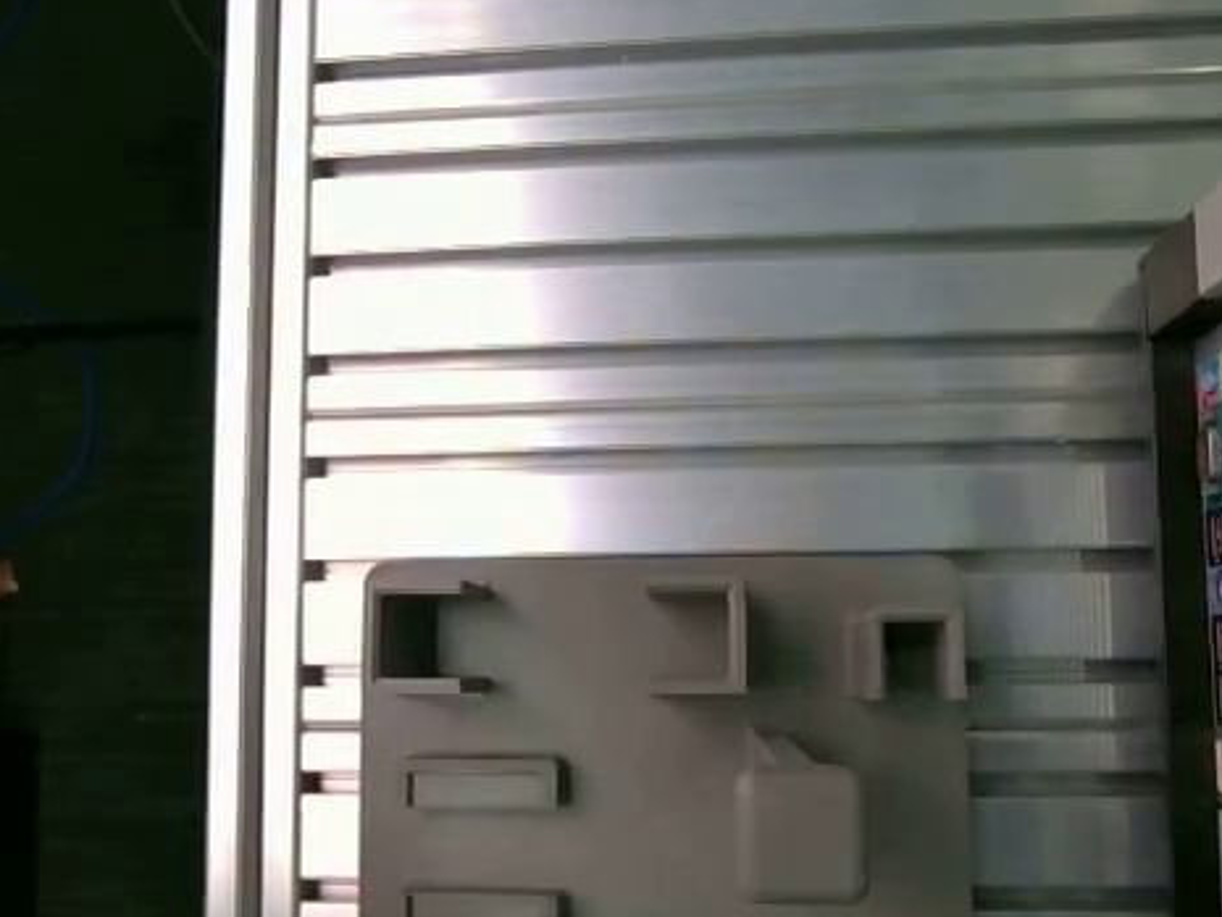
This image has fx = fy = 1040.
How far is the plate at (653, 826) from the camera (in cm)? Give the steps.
Real size ≈ 21.8 cm
Edge pixels: (361, 846), (971, 835)
Size in pixels = √((971 - 361)² + (846 - 835)²) = 610 px
Distance from the camera = focal length × real size / size in pixels = 1040 × 21.8 / 610 = 37.2 cm
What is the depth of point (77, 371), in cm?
129.0
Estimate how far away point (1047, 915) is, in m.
0.362
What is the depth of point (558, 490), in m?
0.389
